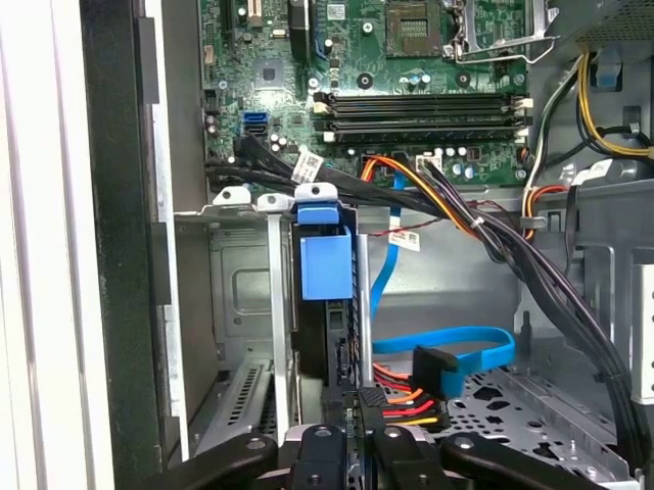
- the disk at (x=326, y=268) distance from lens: 16.8 cm
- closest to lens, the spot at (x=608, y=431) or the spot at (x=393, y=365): The spot at (x=608, y=431)
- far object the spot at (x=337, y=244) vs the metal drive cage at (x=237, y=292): The metal drive cage at (x=237, y=292)
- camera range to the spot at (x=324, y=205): 16.8 cm
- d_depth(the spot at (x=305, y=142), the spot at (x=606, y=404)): 6.3 cm
